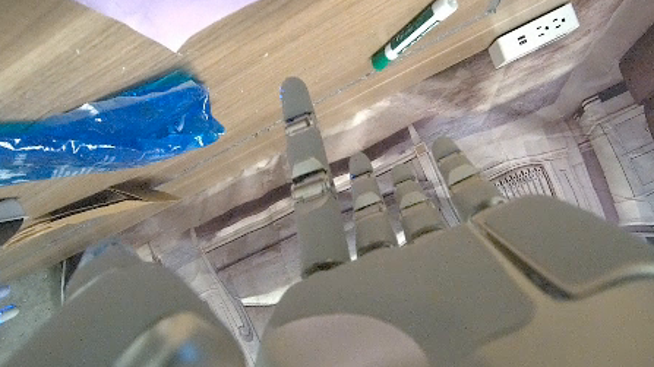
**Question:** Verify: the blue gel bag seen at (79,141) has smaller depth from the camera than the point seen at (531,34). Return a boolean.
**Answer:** True

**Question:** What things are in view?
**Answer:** A grey robot hand, a shiny blue plastic bag, a white and green marker, a white power outlet strip and a wooden surface are in view.

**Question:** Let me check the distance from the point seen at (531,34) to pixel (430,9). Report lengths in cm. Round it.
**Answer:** About 39 cm

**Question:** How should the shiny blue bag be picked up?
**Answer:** Grip it gently but securely, so the soft plastic doesn't tear or slip.

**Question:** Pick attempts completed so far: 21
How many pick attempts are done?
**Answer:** 21 pick attempts

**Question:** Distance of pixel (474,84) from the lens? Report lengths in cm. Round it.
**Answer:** About 67 cm

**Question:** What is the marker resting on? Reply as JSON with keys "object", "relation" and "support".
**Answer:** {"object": "marker", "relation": "on", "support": "wooden surface"}

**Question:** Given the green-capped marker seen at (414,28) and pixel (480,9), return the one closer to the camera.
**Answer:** The green-capped marker seen at (414,28)

